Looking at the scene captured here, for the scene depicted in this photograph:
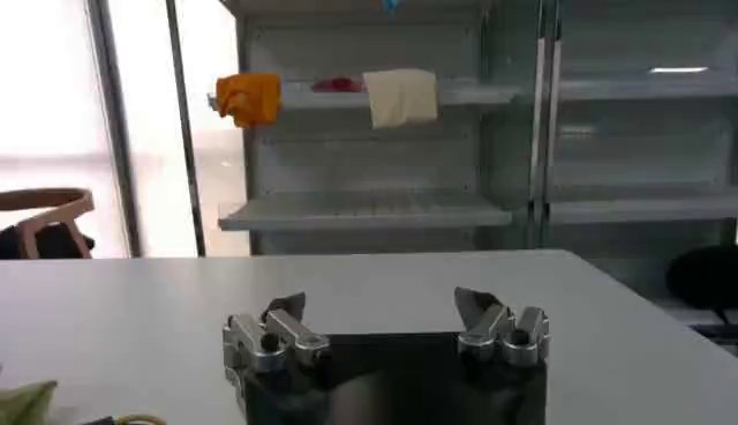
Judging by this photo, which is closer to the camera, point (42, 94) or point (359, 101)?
point (359, 101)

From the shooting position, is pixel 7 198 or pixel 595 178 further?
pixel 7 198

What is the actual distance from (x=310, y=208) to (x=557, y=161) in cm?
94.7

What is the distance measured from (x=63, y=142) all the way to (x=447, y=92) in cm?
180.8

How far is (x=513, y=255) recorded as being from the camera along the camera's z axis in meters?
0.61

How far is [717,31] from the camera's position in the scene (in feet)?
4.53

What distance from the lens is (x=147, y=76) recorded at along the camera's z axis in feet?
5.51

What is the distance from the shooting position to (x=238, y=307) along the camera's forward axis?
1.478 ft

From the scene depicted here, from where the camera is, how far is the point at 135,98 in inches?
67.25

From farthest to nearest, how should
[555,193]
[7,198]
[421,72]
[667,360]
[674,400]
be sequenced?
1. [7,198]
2. [555,193]
3. [421,72]
4. [667,360]
5. [674,400]

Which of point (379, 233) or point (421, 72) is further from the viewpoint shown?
point (379, 233)

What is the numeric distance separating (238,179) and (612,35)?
160.6 centimetres

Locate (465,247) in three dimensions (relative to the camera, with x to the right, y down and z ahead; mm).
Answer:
(368, 111, 1536)

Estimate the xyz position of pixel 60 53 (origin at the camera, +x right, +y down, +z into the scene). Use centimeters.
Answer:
(-140.1, -74.1, 169.1)

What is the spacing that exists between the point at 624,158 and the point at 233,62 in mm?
1634

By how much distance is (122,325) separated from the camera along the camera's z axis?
1.368ft

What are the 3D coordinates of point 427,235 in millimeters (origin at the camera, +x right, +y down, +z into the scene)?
(214, 60, 1531)

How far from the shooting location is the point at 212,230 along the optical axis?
5.896ft

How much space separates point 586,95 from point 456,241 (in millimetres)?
689

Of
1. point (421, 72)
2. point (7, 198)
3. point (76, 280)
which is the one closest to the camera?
point (76, 280)

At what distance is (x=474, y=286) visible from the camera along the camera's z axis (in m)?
0.49

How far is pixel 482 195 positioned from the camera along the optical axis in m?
1.40

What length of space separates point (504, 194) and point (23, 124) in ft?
7.11
